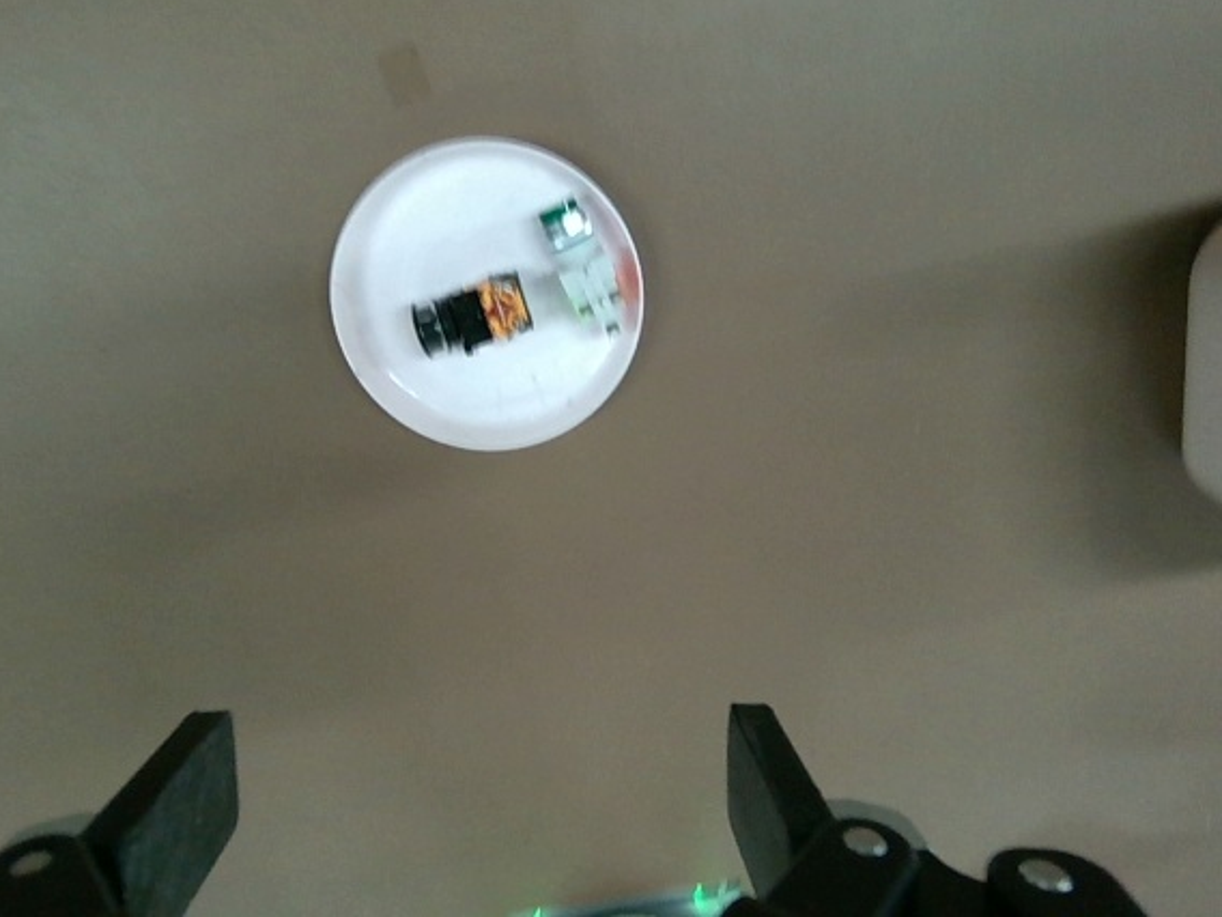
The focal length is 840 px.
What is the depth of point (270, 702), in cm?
60.7
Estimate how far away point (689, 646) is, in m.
0.59
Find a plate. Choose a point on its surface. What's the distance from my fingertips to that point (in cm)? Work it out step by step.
Where the fingertips would meet: at (487, 724), depth ≈ 16.4 cm
Plate: at (444, 222), depth ≈ 49.5 cm
Ahead = object depth − fingertip depth = 49.5 − 16.4 = 33.1 cm
Right of the fingertips ≈ -4.7 cm
Down from the fingertips ≈ -17.3 cm
Distance = √(ahead² + right² + down²) = √(33.1² + (-4.7)² + (-17.3)²) = 37.6 cm
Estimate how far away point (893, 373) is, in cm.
52.8
